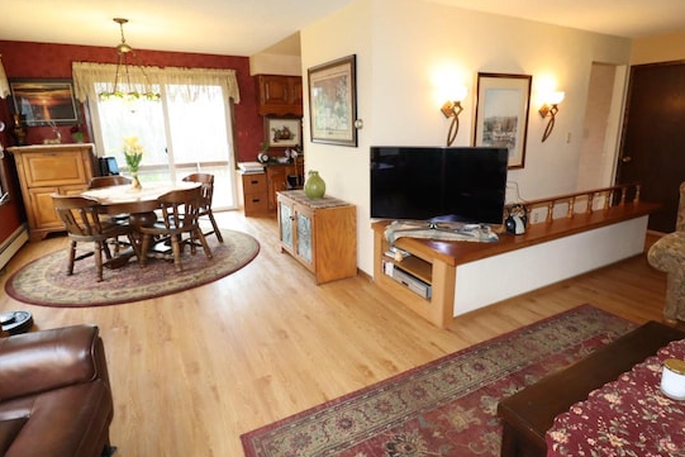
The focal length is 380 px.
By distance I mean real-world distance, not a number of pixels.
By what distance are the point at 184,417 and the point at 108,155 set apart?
476cm

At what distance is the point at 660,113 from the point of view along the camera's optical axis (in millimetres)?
4463

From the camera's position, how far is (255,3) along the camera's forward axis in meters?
3.21

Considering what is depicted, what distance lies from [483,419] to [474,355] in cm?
56

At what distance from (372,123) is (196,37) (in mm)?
2892

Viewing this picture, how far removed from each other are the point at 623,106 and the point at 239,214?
18.8 ft

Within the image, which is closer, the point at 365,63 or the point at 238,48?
the point at 365,63

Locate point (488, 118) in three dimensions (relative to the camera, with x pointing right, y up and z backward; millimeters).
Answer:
(1436, 1086, -3644)

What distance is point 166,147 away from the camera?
588 centimetres

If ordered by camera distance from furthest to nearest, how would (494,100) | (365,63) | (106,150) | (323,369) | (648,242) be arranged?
(106,150) → (648,242) → (494,100) → (365,63) → (323,369)

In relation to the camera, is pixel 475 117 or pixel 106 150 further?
pixel 106 150

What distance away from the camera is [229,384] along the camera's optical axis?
228 cm

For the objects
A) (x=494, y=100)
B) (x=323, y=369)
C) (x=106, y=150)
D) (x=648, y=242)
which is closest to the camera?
(x=323, y=369)

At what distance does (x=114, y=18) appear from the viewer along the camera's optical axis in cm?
374

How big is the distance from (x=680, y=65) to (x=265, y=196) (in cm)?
571

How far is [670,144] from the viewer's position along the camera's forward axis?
4421 millimetres

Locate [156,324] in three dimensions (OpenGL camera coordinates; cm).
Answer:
(-140, -72, -295)

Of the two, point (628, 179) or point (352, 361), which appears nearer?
point (352, 361)

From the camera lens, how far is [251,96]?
20.5 ft

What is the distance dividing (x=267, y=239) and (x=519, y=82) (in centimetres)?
342

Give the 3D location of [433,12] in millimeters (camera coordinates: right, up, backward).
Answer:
(778, 1843, -3133)

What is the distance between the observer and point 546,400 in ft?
4.50

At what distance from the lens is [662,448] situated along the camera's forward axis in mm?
1163
